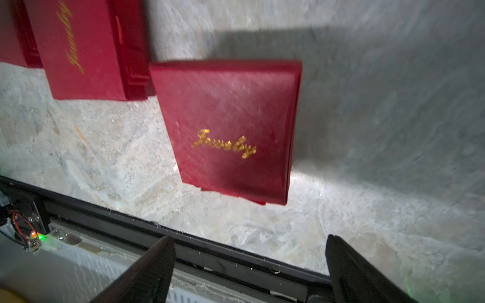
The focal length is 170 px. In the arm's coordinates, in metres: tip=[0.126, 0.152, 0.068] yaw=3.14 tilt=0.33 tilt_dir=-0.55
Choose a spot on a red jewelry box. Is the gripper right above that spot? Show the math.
Red jewelry box: pixel (228, 103)
Where the gripper would land: (268, 188)
Gap right in the image ≈ -0.015 m
Gap up in the image ≈ 0.072 m
Image right, in the arm's axes = (cos(yaw), sin(yaw)) = (cos(3.14), sin(3.14)) = (-1.000, 0.002)
Image up, in the arm's axes = (-sin(yaw), cos(yaw)) = (-0.002, -1.000)
Move = gap right · image right + gap up · image up = -0.015 · (-1.000, 0.002) + 0.072 · (-0.002, -1.000) = (0.015, -0.072) m
New position = tip + move = (0.126, 0.152) + (0.015, -0.072) = (0.141, 0.080) m
Length of the move = √(0.015² + (-0.072)²) = 0.074 m
Lined up (within 0.02 m)? 0.074 ≥ 0.02, so no
